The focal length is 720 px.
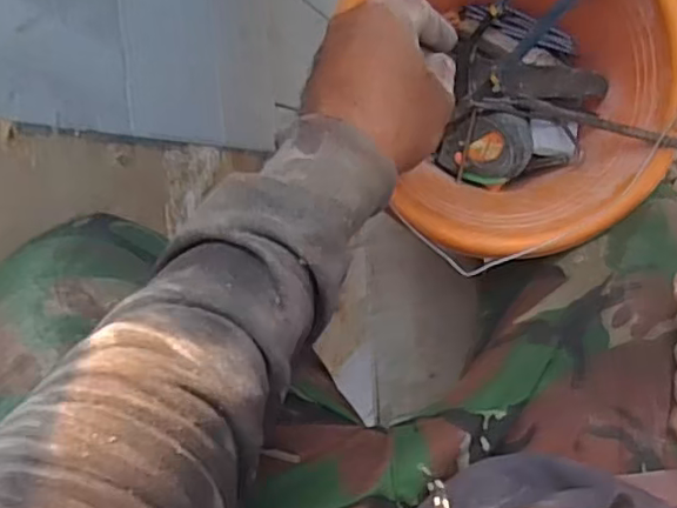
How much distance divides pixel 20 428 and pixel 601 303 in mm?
318

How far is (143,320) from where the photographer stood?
12.57 inches

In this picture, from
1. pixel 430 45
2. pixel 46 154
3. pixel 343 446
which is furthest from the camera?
pixel 46 154

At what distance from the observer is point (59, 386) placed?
309 mm

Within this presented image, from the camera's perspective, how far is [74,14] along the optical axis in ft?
2.11

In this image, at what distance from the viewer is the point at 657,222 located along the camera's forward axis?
0.47 meters

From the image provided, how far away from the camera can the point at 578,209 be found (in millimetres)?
514

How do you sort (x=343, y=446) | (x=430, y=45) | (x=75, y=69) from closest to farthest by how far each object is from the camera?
(x=343, y=446), (x=430, y=45), (x=75, y=69)

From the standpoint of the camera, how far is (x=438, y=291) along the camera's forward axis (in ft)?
2.24

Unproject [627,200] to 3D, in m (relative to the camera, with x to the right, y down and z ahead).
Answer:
(0.207, -0.038, 0.487)

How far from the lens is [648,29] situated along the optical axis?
0.50 meters

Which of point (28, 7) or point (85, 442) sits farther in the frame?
point (28, 7)

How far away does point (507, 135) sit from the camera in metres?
0.59

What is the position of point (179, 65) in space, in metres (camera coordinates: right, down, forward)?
(-0.156, -0.197, 0.803)

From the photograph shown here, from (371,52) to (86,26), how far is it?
0.36m

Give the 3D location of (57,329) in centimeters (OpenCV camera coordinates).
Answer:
(-14.1, 4.0, 41.1)

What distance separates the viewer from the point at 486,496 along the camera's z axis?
41.1cm

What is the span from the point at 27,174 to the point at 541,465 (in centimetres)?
39.6

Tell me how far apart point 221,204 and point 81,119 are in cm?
34.3

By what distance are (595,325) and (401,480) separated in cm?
15.3

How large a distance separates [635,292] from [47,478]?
33.6 cm

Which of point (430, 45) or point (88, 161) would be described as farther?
point (88, 161)
